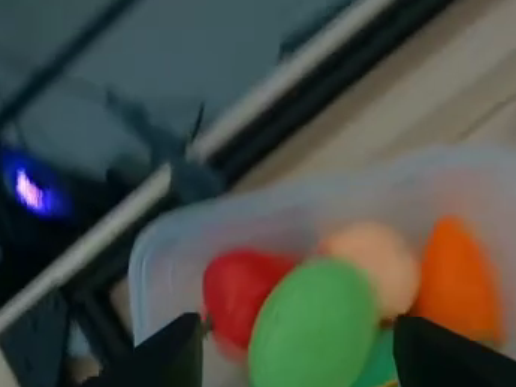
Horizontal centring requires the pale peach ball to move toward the left.
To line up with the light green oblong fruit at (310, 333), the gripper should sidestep right.
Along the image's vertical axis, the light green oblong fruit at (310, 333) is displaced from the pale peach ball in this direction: down.
